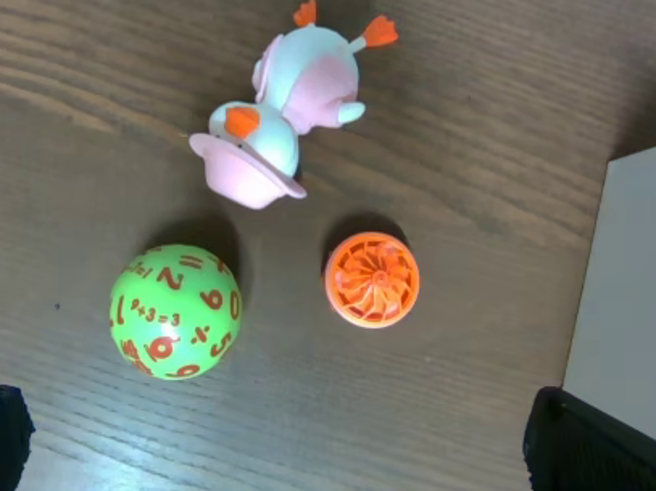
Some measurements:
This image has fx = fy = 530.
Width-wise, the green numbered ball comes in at 0.06 metres.
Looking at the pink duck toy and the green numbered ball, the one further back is the pink duck toy.
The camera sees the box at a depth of 0.25 metres.
